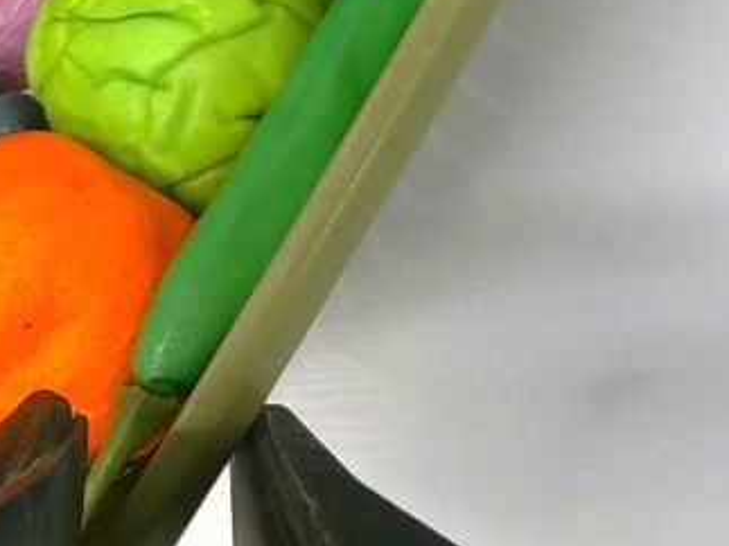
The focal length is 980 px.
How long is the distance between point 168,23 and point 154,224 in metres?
0.035

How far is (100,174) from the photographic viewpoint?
0.520ft

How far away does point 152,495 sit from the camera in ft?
0.402

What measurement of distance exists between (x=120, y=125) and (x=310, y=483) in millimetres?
86

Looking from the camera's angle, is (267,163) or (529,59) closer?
(267,163)

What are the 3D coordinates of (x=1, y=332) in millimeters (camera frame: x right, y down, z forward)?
(-58, 10, 149)

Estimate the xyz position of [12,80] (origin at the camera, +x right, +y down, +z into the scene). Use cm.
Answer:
(-7.4, -4.1, 19.6)

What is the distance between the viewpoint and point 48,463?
10.4cm

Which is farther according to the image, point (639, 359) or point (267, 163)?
point (639, 359)

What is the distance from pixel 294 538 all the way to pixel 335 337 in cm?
20.3

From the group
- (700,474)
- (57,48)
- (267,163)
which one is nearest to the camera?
(267,163)

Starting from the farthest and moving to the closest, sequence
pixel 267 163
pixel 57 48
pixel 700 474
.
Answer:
pixel 700 474 > pixel 57 48 > pixel 267 163

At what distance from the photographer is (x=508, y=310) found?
29.1 cm

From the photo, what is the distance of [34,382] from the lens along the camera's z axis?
0.150m

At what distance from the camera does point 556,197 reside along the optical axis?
0.950ft

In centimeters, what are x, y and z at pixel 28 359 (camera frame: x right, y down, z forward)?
(-5.4, 1.4, 15.0)

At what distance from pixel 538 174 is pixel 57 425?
0.646ft

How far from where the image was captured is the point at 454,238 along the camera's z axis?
11.46 inches

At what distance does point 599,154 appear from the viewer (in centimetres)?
28.9

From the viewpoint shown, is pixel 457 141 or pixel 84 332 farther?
pixel 457 141

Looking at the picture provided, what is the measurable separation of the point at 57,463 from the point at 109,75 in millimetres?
81

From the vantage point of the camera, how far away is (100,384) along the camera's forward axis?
5.89 inches

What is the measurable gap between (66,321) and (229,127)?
0.042m
